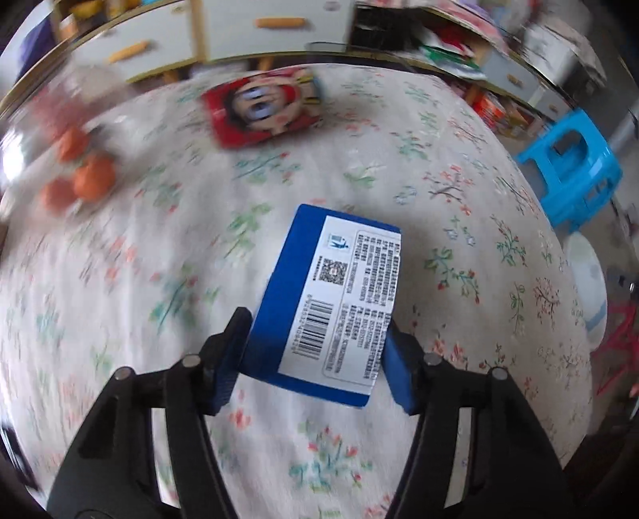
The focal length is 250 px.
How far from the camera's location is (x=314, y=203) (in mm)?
162

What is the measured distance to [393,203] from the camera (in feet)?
0.552

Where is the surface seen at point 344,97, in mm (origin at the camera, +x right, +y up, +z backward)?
(35, 156, -214)

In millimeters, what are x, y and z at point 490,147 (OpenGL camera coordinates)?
(220, 126, -220)

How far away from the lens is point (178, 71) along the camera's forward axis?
0.480 metres

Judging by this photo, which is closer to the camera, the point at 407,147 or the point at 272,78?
the point at 272,78

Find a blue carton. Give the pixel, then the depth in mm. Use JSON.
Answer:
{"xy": [332, 296], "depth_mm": 105}

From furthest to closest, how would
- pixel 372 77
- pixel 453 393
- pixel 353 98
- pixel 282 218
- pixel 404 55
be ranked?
pixel 404 55
pixel 372 77
pixel 353 98
pixel 282 218
pixel 453 393

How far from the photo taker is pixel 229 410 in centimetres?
10.7

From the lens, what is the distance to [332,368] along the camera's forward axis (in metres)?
0.092

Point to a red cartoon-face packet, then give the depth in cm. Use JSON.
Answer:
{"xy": [264, 108], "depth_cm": 14.7}

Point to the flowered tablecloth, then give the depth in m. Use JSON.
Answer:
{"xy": [160, 280], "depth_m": 0.127}

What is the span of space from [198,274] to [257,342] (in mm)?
62

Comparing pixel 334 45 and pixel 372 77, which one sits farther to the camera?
pixel 334 45

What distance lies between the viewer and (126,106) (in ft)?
0.610

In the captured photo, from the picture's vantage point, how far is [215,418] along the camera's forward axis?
10.3 cm

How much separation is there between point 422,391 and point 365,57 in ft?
2.575

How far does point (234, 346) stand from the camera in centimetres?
9.0

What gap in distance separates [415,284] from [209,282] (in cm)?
12.7
